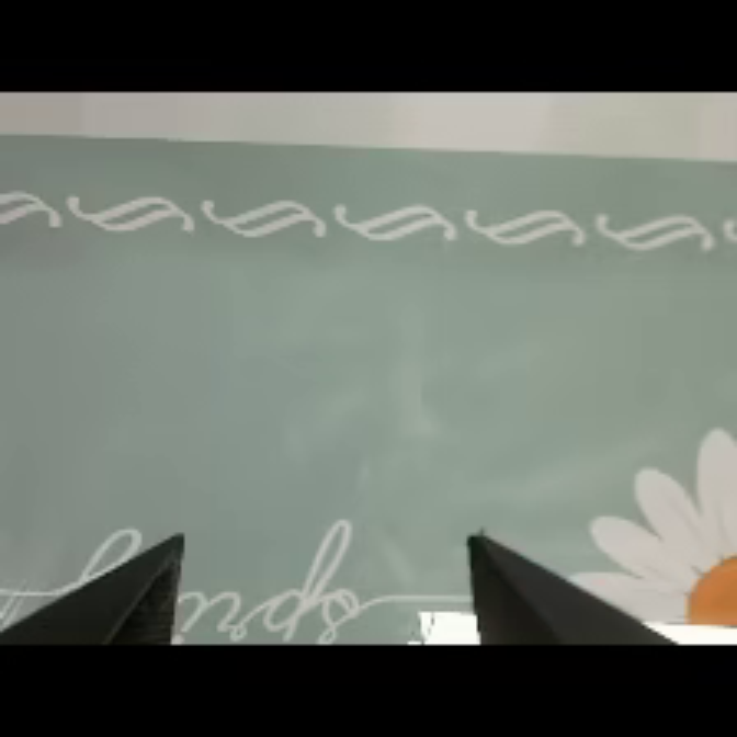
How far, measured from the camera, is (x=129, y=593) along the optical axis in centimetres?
15.5

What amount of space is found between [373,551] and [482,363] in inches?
2.82

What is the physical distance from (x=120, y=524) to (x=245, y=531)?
0.040m

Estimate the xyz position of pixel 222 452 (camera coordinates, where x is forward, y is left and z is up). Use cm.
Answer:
(23.6, 3.1, -1.3)

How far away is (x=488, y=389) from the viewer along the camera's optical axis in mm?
232

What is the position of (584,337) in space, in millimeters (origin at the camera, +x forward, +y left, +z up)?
(228, -80, 22)

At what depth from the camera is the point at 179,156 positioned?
8.10 inches

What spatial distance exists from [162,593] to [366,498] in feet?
0.284

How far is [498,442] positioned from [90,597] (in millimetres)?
137

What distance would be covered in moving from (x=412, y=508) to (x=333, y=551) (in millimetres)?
30

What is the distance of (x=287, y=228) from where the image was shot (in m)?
0.214

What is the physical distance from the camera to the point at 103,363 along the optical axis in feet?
0.737

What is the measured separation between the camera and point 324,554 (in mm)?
249

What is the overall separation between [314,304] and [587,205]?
0.083 metres

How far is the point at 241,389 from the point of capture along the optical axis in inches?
9.02

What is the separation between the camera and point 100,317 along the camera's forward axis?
0.220 m

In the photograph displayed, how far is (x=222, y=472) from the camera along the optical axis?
0.238 metres

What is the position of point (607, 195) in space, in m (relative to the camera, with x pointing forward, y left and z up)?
(0.214, -0.081, 0.061)
